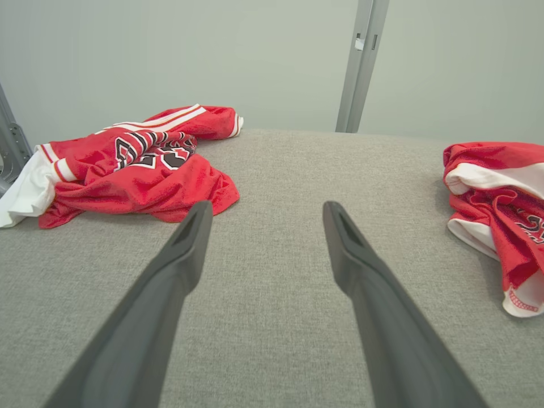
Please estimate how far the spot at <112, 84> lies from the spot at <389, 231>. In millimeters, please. 797 mm
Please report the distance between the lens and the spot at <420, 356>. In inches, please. 2.3 in
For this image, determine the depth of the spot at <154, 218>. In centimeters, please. 26.7 cm
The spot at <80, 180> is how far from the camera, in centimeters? 26.2 cm
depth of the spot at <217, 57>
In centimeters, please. 69.2 cm
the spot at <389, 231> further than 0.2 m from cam yes
